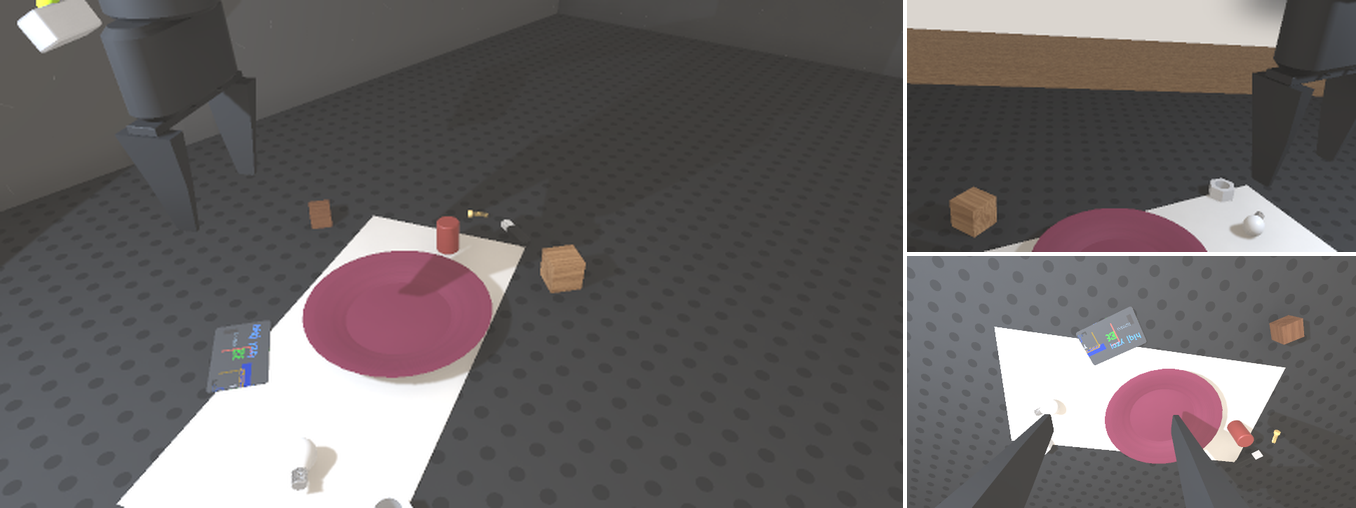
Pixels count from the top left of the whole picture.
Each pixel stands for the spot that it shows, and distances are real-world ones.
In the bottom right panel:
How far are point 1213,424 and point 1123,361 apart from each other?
0.604ft

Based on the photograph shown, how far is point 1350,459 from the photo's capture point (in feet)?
1.333

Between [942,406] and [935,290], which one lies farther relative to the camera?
[942,406]

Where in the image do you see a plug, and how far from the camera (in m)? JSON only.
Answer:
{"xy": [1248, 459], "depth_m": 0.385}

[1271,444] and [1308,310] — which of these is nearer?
[1308,310]

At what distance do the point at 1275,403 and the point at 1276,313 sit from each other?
0.153 m

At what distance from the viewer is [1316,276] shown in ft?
0.839

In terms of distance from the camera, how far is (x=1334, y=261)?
9.79 inches

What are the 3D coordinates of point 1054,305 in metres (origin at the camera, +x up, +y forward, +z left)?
(0.101, 0.266, 0.101)

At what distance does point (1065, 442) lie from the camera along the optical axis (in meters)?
0.371

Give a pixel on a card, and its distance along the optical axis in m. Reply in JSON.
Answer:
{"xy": [1112, 336], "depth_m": 0.284}

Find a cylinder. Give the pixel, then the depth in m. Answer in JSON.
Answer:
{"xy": [1240, 434], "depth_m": 0.326}

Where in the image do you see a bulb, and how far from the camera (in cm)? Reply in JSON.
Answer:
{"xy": [1048, 408], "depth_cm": 30.8}

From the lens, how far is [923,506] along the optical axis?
450mm

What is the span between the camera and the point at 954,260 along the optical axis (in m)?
0.241

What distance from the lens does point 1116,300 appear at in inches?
10.40

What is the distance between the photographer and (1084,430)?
361 millimetres

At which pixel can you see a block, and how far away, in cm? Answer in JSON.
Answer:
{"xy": [1286, 329], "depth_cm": 26.0}

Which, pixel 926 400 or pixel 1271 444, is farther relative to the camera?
pixel 1271 444

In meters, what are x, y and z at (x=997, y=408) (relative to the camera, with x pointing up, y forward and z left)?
(-0.044, 0.336, 0.221)

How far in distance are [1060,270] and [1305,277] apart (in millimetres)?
306

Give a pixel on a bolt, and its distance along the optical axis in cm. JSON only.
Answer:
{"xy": [1275, 436], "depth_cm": 36.7}

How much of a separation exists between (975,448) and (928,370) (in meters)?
0.158
